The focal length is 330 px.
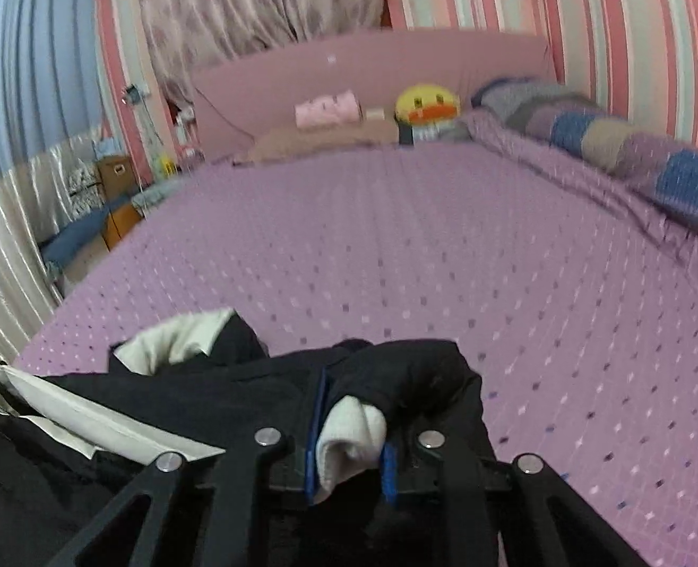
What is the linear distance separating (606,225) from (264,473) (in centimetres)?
71.0

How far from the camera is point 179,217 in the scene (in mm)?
900

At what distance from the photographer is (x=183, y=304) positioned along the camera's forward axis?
1.635 feet

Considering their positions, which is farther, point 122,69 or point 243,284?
point 122,69

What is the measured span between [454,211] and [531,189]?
24.5cm

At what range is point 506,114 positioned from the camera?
3.463 feet

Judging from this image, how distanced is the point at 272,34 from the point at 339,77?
471mm

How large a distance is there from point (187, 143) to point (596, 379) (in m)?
2.04

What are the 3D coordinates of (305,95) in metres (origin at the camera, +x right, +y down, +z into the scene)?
(-0.207, -0.904, 1.390)

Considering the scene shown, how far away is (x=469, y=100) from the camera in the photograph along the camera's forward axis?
1.32 metres

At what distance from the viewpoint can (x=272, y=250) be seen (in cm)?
60.0

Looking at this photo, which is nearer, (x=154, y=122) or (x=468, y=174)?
(x=468, y=174)

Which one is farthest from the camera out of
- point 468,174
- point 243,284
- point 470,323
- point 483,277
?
point 468,174

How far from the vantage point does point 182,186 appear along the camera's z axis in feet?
4.04

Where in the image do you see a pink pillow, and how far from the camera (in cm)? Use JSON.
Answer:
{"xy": [328, 110], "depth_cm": 131.6}

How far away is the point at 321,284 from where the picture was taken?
0.48 meters

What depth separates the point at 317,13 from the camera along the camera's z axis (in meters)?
1.26

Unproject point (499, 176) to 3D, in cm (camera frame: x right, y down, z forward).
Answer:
(39.6, -28.4, 77.3)

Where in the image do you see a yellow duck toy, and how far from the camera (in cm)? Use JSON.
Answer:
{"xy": [428, 103], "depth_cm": 124.4}
